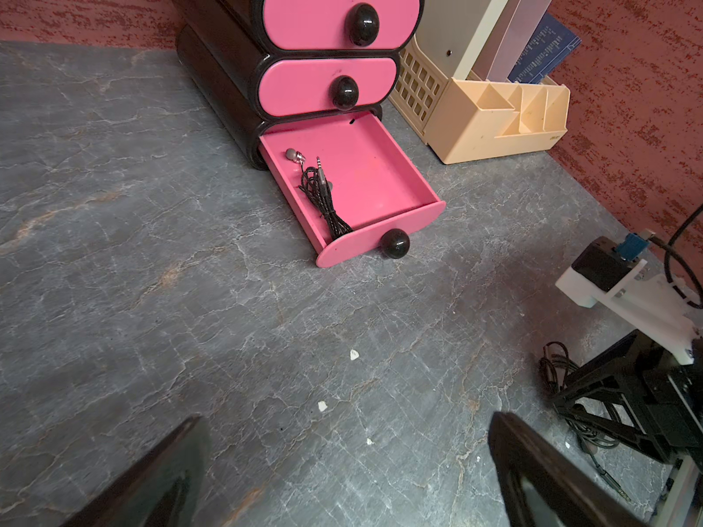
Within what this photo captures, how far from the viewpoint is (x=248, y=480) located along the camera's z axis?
19.5 cm

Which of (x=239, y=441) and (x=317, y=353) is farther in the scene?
(x=317, y=353)

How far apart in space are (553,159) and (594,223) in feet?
0.544

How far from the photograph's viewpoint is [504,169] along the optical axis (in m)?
0.531

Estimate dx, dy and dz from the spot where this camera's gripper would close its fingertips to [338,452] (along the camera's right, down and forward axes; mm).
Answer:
(-9, 80, 124)

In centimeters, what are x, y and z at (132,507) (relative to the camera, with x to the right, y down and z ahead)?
(-4.7, 4.9, 6.4)

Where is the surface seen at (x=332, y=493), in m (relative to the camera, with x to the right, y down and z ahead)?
(-0.013, 0.148, 0.205)

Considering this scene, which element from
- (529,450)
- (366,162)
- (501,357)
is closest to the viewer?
(529,450)

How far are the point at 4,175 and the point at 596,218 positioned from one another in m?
0.793

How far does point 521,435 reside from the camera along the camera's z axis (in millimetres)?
81

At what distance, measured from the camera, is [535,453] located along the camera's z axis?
7.5 cm

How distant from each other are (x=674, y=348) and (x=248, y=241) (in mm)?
343

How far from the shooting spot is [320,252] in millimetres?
278

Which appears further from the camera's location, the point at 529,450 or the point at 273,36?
the point at 273,36

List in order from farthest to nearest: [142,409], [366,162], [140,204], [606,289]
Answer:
1. [366,162]
2. [140,204]
3. [606,289]
4. [142,409]

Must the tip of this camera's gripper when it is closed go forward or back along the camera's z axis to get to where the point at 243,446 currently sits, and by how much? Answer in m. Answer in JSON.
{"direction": "forward", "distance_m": 0.108}

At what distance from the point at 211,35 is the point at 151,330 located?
262 mm

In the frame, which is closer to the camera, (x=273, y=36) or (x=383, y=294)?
(x=273, y=36)

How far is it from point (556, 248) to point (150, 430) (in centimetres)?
52.2

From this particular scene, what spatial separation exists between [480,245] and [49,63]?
55.9 centimetres

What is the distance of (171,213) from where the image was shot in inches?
11.12

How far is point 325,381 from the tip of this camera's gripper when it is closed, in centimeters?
15.5

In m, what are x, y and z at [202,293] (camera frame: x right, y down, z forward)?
(-0.127, 0.023, 0.251)

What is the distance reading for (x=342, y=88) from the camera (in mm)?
299

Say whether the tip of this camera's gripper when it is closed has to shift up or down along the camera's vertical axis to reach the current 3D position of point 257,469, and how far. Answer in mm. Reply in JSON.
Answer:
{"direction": "down", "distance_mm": 80}

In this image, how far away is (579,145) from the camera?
24.70 inches

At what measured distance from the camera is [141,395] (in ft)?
0.663
